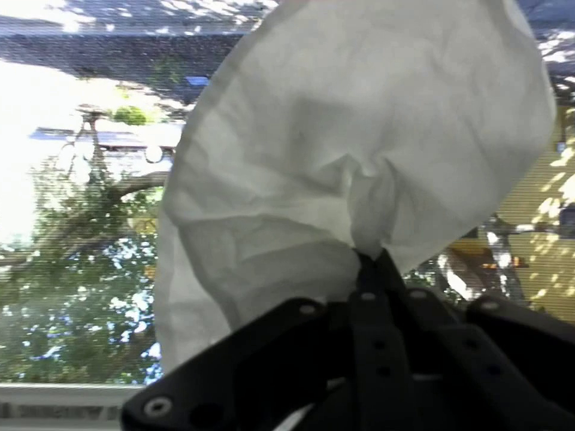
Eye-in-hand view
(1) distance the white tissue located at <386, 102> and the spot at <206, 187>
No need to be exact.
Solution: approximately 0.07 metres
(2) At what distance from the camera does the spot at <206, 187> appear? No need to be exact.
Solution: approximately 0.16 metres
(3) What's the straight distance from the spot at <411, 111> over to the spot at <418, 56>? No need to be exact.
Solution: approximately 0.02 metres
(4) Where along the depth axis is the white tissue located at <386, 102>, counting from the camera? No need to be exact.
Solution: approximately 0.16 metres
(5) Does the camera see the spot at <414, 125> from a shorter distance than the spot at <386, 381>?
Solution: no
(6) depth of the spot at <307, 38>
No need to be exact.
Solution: approximately 0.16 metres
